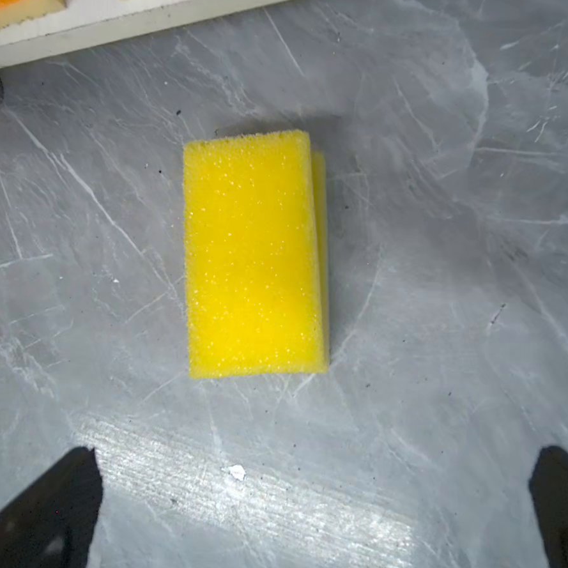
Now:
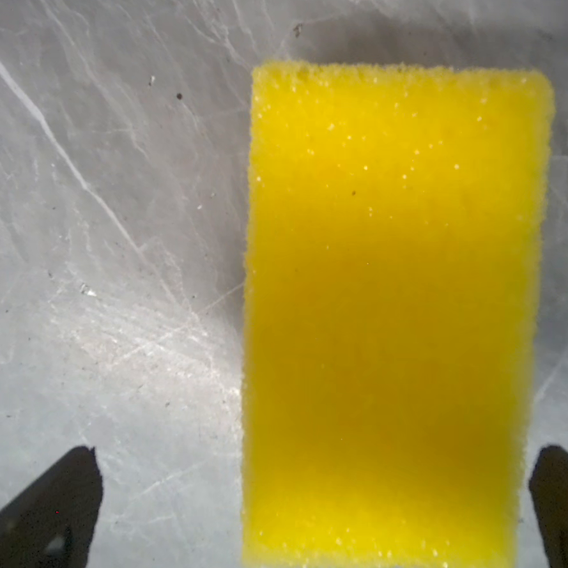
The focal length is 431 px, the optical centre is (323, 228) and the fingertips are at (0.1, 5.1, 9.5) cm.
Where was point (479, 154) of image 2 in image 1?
[279, 167]
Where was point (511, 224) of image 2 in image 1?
[295, 193]
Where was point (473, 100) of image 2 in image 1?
[273, 144]
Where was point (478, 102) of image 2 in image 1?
[275, 144]
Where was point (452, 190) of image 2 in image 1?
[272, 185]
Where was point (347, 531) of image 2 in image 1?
[239, 352]
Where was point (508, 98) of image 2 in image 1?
[287, 141]
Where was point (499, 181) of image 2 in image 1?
[288, 176]
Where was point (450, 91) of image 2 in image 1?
[263, 142]
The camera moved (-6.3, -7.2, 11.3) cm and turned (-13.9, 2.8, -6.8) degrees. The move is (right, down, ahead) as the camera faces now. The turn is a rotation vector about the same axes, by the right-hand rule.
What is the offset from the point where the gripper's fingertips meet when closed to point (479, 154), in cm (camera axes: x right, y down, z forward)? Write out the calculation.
In image 1: (279, 167)
Lens distortion: small
Without the rotation = (279, 167) rotated by (13.9, -2.8, 6.8) degrees = (268, 47)
Shift in x = 268 - 479 = -211 px
Pixels from centre = 268 - 323 = -55 px
Depth = (focal length × move right - pixels from centre × move ahead) / shift = (431 × (-6.3) - (-55) × 11.3) / (-211) = (-2715.3 - (-621.5)) / (-211) = -2093.8 / (-211) = 9.9 cm
Right of the camera = (x - centre x) × depth / focal length = (479 - 323) × 9.9 / 431 = 3.6 cm
Down from the camera = (y - centre y) × depth / focal length = (154 - 228) × 9.9 / 431 = -1.7 cm
Offset = (right, down, depth) - fingertips = (3.6, -1.7, 9.9) - (0.1, 5.1, 9.5) = (3.5, -6.8, 0.4) cm
Would the fingertips close on that exact spot? no
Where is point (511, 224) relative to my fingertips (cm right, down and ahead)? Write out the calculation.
In image 1: (295, 193)
Lens distortion: small
Without the rotation = (295, 193) rotated by (13.9, -2.8, 6.8) degrees = (283, 79)
Shift in x = 283 - 511 = -228 px
Pixels from centre = 283 - 323 = -40 px
Depth = (focal length × move right - pixels from centre × move ahead) / shift = (431 × (-6.3) - (-40) × 11.3) / (-228) = (-2715.3 - (-452)) / (-228) = -2263.3 / (-228) = 9.9 cm
Right of the camera = (x - centre x) × depth / focal length = (511 - 323) × 9.9 / 431 = 4.3 cm
Down from the camera = (y - centre y) × depth / focal length = (224 - 228) × 9.9 / 431 = -0.1 cm
Offset = (right, down, depth) - fingertips = (4.3, -0.1, 9.9) - (0.1, 5.1, 9.5) = (4.2, -5.2, 0.4) cm
Would the fingertips close on that exact spot? no
